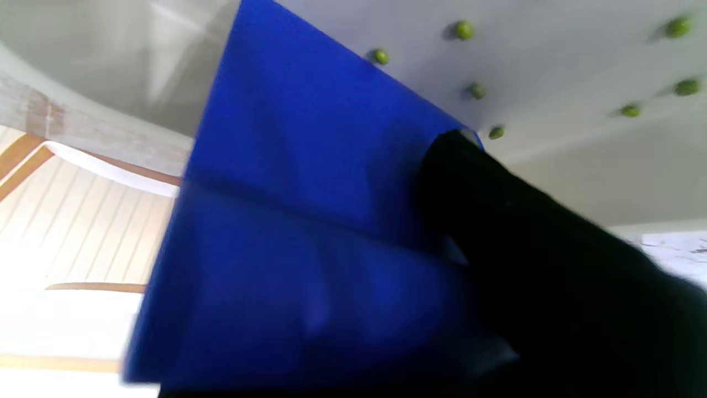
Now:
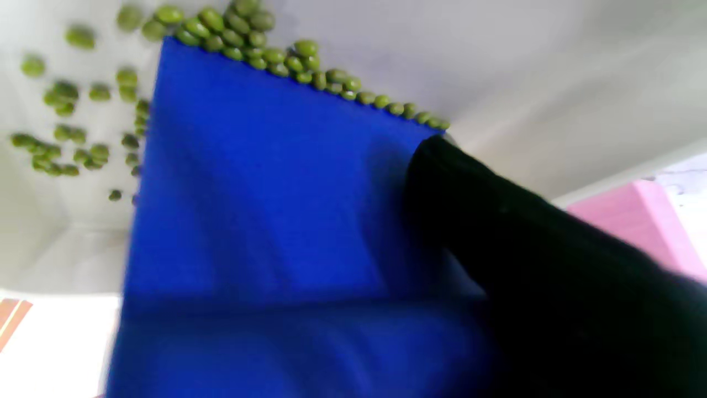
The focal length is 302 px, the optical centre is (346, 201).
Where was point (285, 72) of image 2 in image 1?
moved
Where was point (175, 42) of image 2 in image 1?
out of view
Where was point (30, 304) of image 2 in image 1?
[52, 151]
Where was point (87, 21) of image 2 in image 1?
out of view
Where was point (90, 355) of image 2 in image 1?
[107, 232]
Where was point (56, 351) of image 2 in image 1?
[70, 215]
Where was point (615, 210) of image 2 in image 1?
out of view
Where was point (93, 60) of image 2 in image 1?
out of view
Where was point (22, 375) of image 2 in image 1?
[24, 230]
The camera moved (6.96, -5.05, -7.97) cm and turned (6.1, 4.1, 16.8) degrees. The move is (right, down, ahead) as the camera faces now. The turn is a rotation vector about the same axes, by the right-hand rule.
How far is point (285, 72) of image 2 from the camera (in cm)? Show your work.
In image 1: it moved, so can't triangulate
Estimated depth ≈ 9.5 cm
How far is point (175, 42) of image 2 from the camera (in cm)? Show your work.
In image 1: out of view, so can't triangulate
Estimated depth ≈ 8.2 cm
